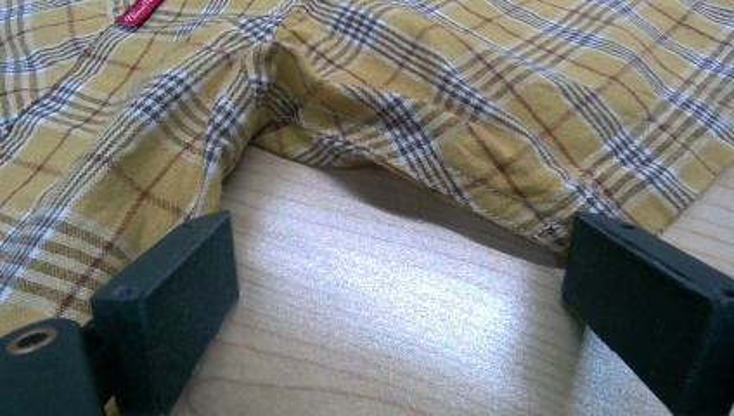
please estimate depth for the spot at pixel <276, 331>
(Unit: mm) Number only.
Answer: 101
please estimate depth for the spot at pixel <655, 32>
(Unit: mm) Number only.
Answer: 142
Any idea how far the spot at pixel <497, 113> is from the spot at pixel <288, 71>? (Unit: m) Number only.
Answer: 0.062
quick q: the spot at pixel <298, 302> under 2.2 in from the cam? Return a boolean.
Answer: false
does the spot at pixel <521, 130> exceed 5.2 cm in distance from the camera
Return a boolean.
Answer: true
